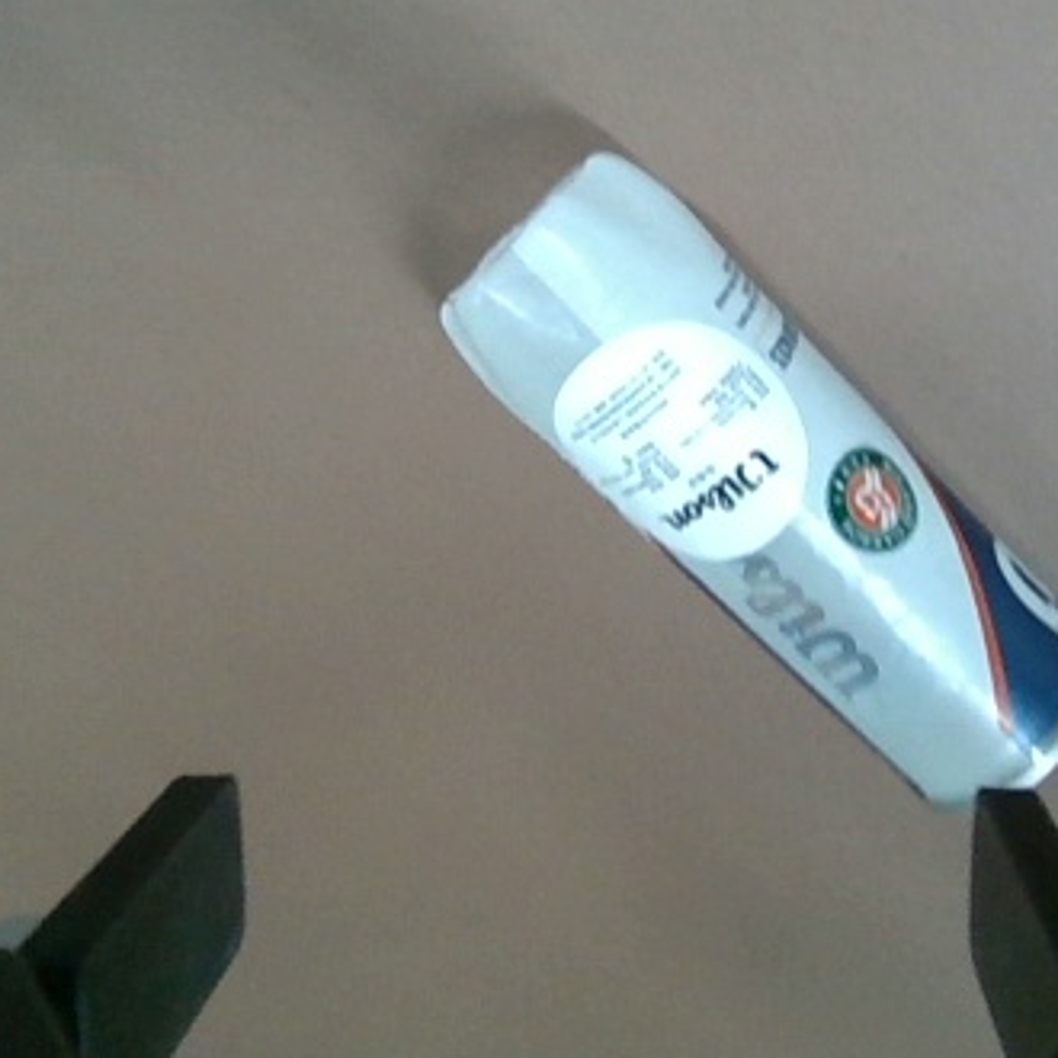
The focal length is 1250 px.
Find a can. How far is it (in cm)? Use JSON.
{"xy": [623, 335], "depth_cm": 31.7}
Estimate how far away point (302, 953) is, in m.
0.477
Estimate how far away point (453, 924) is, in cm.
47.0
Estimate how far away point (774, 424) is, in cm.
32.7
